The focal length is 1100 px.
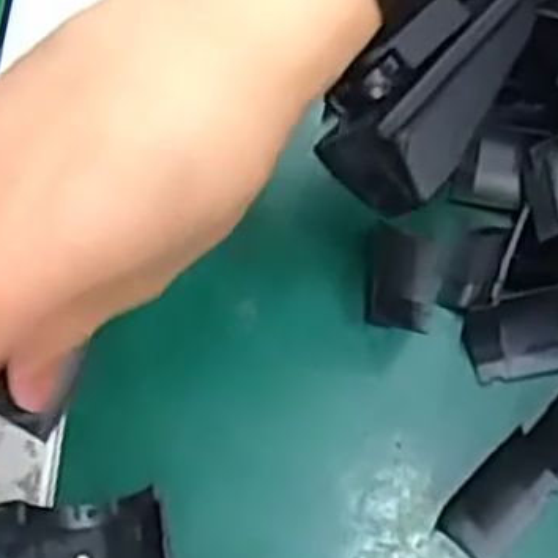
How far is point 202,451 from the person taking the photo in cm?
31.7

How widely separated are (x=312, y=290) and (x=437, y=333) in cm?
3.8

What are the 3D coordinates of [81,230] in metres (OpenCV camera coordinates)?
(-0.043, -0.010, 0.238)

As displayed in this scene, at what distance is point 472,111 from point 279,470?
112 mm

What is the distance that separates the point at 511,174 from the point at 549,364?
2.31 inches

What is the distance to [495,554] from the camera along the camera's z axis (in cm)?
30.6

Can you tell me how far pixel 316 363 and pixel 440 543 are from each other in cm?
5.8

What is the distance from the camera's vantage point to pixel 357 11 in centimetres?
25.3

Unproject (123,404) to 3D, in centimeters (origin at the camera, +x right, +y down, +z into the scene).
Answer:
(-4.5, 3.6, 32.3)

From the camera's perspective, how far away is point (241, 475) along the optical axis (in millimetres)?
315

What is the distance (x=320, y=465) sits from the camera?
317 millimetres

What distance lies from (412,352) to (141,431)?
8.2cm

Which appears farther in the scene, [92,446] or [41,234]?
[92,446]

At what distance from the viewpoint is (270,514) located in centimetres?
31.1

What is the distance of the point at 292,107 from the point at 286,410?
0.10 meters

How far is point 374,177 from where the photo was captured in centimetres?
29.4

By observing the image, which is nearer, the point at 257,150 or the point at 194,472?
the point at 257,150

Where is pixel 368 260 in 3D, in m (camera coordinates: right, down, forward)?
(0.027, -0.006, 0.343)

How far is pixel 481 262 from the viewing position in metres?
0.34

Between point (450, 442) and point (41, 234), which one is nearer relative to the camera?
point (41, 234)

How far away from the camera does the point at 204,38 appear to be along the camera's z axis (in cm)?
24.7
